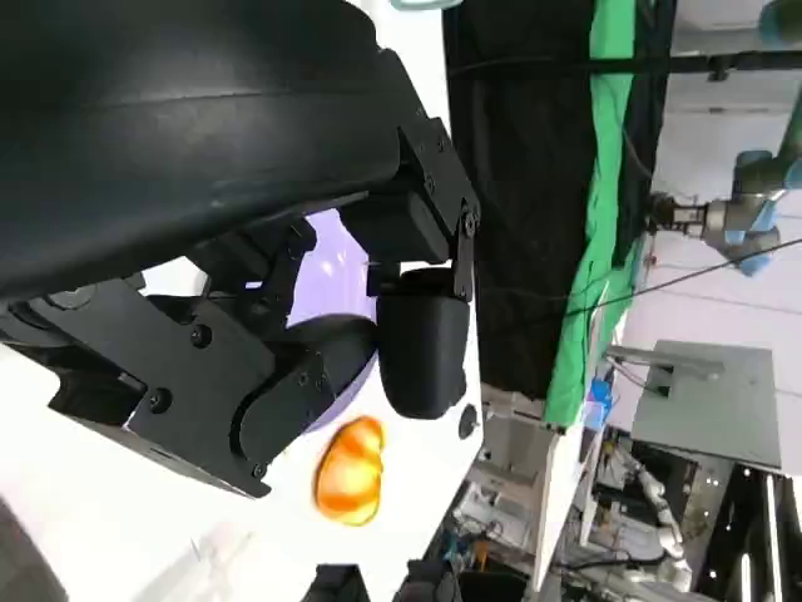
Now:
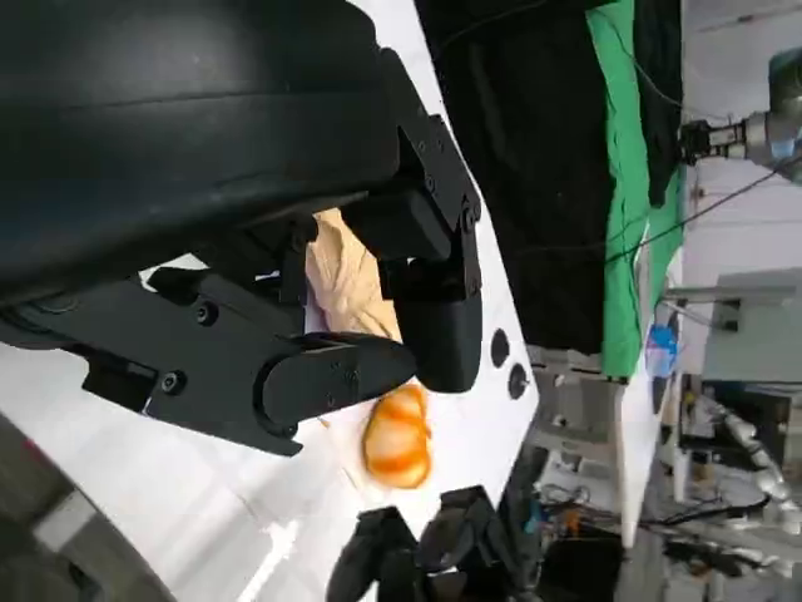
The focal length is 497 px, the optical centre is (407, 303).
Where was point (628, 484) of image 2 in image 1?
[546, 528]
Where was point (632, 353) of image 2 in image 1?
[573, 404]
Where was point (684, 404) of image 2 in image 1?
[603, 453]
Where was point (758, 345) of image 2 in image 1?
[685, 413]
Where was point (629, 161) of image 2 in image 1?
[603, 223]
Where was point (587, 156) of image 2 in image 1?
[566, 211]
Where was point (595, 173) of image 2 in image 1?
[571, 230]
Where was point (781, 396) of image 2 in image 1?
[691, 460]
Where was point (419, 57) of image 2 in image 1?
[436, 88]
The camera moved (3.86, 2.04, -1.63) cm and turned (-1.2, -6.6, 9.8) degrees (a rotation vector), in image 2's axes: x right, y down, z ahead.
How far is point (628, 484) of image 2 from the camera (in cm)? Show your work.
Match in image 1: (546, 528)
Lens distortion: small
With the camera's turn undone = (546, 528) rotated by (1.2, 6.6, -9.8) degrees = (646, 493)
Disparity in x = 646 - 628 = 18 px
Pixels from centre = 646 - 407 = 239 px
Depth = (focal length * move right - pixels from centre * move ahead) / disparity = (497 * 3.86 - 239 * (-1.63)) / 18 = (1918.42 - (-389.57)) / 18 = 2307.99 / 18 = 128.2 cm
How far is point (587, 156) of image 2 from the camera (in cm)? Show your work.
Match in image 1: (566, 211)
Lens distortion: small
With the camera's turn undone = (566, 211) rotated by (1.2, 6.6, -9.8) degrees = (612, 164)
Disparity in x = 612 - 587 = 25 px
Pixels from centre = 612 - 407 = 205 px
Depth = (focal length * move right - pixels from centre * move ahead) / disparity = (497 * 3.86 - 205 * (-1.63)) / 25 = (1918.42 - (-334.15)) / 25 = 2252.57 / 25 = 90.1 cm
